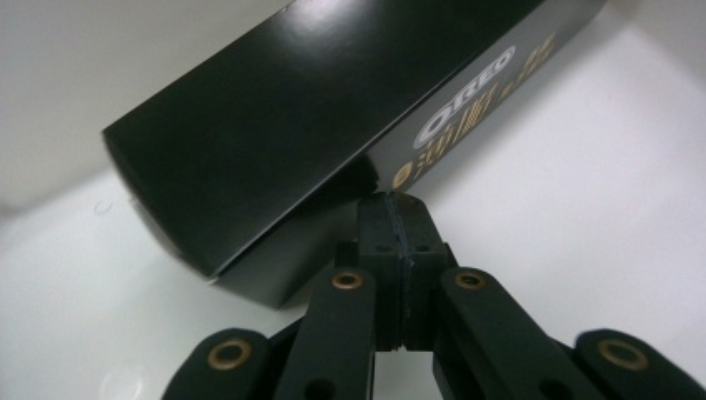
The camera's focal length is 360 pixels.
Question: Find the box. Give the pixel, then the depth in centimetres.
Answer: x=273, y=117, 9.0 cm

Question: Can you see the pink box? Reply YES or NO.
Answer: NO.

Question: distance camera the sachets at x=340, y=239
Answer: Sachets not found.

